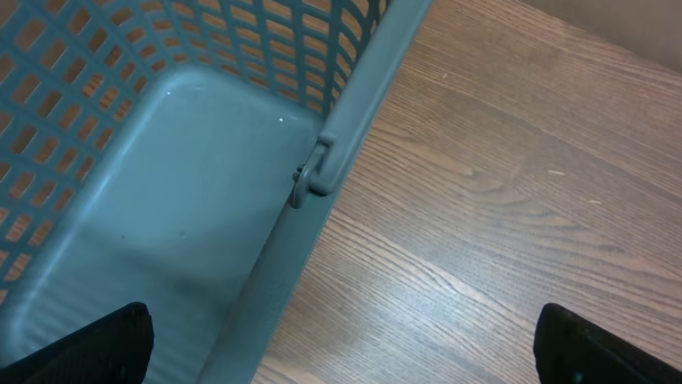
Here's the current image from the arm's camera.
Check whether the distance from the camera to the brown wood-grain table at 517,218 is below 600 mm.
Yep.
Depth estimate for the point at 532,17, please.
The distance from the camera to the point at 532,17 is 492 mm.
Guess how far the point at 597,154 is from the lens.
The camera is separated from the point at 597,154 by 440 mm.
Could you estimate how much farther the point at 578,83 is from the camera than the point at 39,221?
Seen from the camera, the point at 578,83 lies further off than the point at 39,221 by about 121 mm.
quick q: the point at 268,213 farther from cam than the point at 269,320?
Yep.
